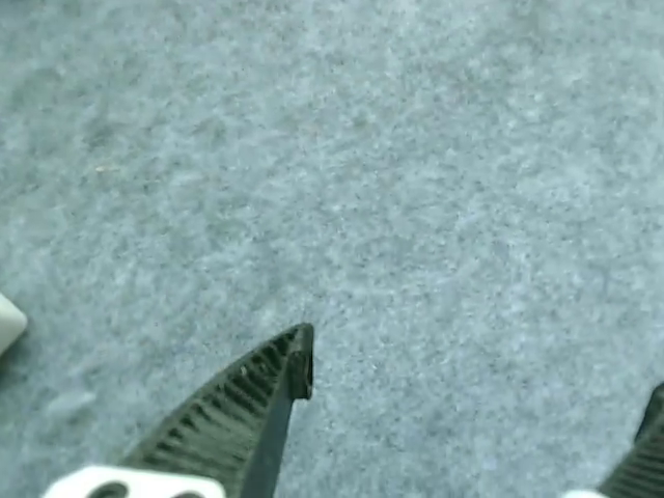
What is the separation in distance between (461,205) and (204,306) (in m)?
0.090

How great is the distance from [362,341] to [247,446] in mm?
65

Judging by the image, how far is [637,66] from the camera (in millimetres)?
171

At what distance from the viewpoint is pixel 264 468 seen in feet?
0.292

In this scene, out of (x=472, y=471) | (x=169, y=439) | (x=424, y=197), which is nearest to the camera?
(x=169, y=439)

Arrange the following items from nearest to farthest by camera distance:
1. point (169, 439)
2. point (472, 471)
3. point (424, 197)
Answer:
point (169, 439)
point (472, 471)
point (424, 197)

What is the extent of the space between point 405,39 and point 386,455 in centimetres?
14.3

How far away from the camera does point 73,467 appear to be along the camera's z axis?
137 millimetres

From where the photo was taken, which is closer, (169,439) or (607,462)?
(169,439)

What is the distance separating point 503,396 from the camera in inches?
5.58

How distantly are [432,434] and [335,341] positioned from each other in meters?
0.039

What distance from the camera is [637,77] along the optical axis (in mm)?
169

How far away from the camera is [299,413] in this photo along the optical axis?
14.0 cm

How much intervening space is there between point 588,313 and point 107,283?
0.154 meters

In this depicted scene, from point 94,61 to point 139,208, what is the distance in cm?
6.2

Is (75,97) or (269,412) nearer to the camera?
(269,412)

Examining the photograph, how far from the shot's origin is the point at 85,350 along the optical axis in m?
0.146

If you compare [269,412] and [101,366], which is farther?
[101,366]

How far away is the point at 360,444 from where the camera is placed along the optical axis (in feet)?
0.453

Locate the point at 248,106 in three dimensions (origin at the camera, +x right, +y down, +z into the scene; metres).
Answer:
(-0.034, -0.051, 0.167)

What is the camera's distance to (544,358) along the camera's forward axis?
145mm

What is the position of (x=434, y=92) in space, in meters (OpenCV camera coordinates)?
(0.032, -0.056, 0.168)

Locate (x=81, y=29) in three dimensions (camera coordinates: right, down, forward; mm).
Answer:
(-99, -83, 177)
